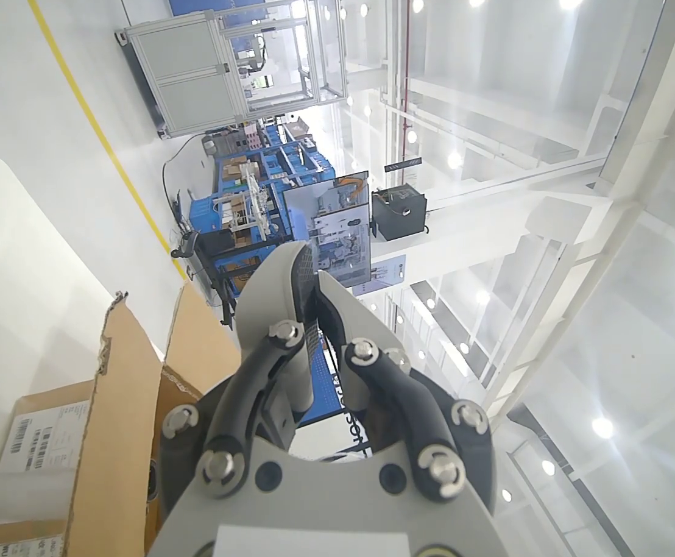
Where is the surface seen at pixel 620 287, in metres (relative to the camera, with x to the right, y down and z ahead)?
(3.314, 0.107, 3.290)

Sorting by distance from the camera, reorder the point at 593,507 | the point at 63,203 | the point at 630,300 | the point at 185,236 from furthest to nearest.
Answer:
the point at 593,507
the point at 630,300
the point at 185,236
the point at 63,203

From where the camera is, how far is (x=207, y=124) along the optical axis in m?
2.689

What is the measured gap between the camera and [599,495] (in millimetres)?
4182

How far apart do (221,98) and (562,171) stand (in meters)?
3.414

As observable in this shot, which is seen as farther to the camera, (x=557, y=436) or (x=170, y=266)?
(x=557, y=436)

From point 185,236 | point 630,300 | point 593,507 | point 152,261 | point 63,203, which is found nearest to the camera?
point 63,203

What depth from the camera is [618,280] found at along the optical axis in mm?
3286

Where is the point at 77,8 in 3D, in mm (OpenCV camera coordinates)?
(-1674, -1736, 1591)

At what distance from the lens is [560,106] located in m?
3.041

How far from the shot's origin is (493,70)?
3636mm

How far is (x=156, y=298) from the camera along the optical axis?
6.081 feet

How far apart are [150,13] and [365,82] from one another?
3.852 metres

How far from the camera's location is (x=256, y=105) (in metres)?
2.788

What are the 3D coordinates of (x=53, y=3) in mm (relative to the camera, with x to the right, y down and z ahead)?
(-1581, -1525, 1335)

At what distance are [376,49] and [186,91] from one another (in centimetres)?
490.2

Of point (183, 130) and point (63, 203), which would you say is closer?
point (63, 203)

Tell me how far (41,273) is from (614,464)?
20.144 feet

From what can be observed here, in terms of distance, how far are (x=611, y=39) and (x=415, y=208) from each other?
95.38 inches

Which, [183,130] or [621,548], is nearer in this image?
[183,130]

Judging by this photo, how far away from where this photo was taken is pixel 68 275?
0.398m

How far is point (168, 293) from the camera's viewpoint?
203.1cm

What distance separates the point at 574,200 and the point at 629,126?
67.9 centimetres
